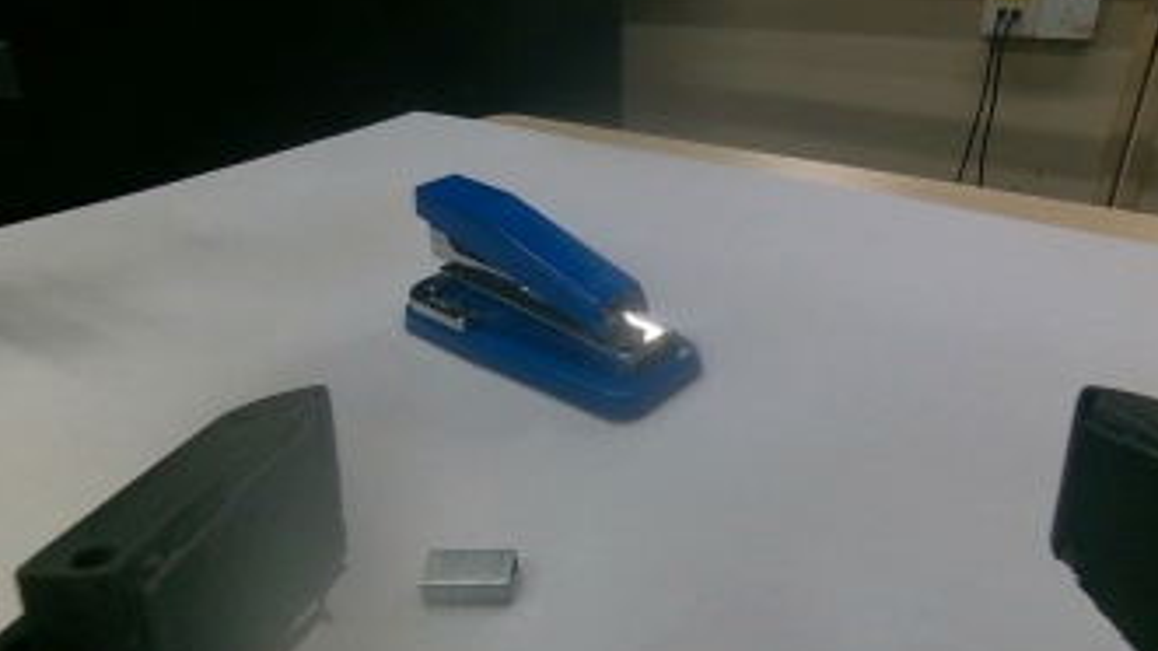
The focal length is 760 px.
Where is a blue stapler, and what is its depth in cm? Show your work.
Pixel: (530, 306)
Edges: (512, 376), (576, 240)
Apparent size = √((576 - 512)² + (376 - 240)²) = 150 px
Real size ≈ 5.7 cm
Distance from the camera = focal length · real size / apparent size = 760 · 5.7 / 150 = 28.9 cm
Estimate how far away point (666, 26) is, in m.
1.62
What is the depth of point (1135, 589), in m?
0.08
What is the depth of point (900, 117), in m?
1.44
